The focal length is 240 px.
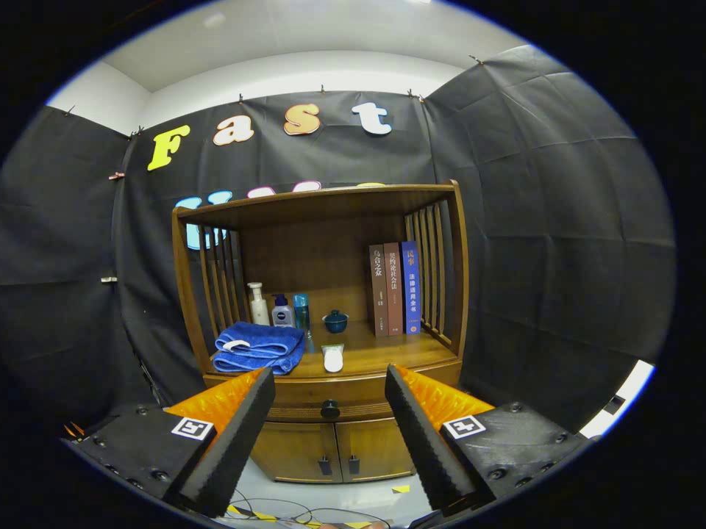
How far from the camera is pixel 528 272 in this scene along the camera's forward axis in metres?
0.741

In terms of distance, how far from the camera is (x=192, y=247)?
924 millimetres

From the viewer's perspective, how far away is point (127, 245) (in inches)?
33.78

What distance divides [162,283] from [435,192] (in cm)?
123.2

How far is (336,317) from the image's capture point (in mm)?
637

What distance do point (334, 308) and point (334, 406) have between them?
1.294 feet

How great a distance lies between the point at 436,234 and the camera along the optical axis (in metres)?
0.521

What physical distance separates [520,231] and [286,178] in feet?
3.410

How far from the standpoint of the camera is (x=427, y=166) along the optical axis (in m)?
1.129

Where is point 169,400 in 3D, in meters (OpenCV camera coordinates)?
(-1.056, 0.916, 0.866)

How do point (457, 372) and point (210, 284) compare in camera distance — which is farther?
point (210, 284)

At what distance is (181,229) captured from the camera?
37.6 centimetres

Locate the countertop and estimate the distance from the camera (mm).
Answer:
(381,351), 494 mm

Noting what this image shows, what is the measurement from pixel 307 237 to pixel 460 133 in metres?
1.020

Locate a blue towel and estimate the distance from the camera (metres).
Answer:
(260, 347), 0.429 metres

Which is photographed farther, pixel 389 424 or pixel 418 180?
pixel 418 180

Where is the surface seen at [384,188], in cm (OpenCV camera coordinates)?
(5.5, -14.8, 38.8)

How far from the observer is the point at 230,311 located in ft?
1.849

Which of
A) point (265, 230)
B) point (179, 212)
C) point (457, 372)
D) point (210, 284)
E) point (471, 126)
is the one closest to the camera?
point (179, 212)
